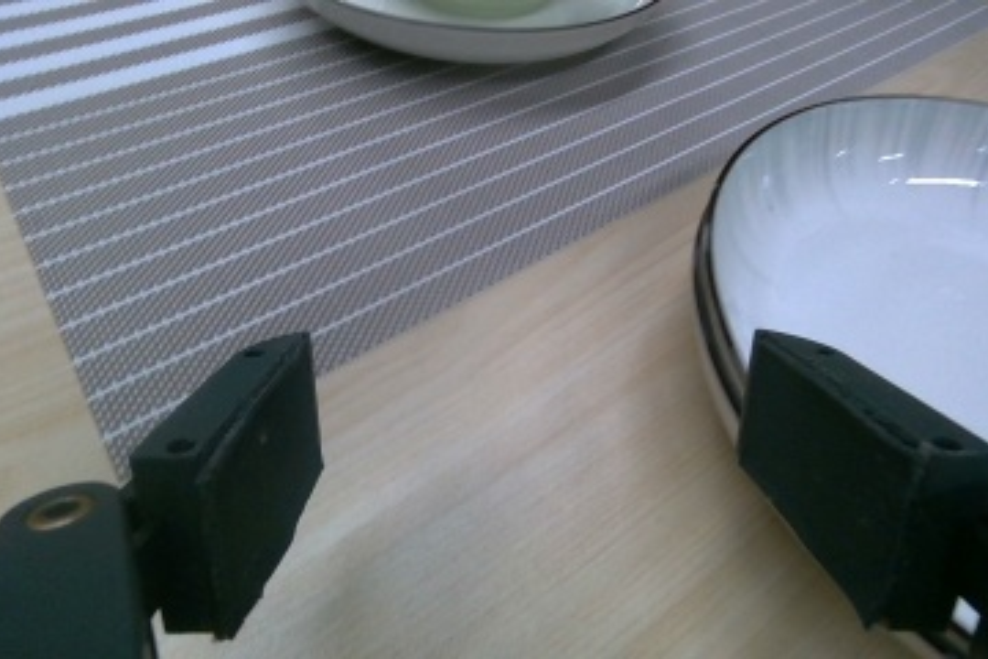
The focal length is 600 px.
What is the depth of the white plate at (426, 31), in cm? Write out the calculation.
True span: about 10.5 cm
Edges: (349, 31), (627, 31)
Apparent span = 627 - 349 = 278 px
Distance = focal length * true span / apparent span = 600 * 10.5 / 278 = 22.7 cm
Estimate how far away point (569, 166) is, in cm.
21.5
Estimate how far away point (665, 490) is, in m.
0.148
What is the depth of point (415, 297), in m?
0.176
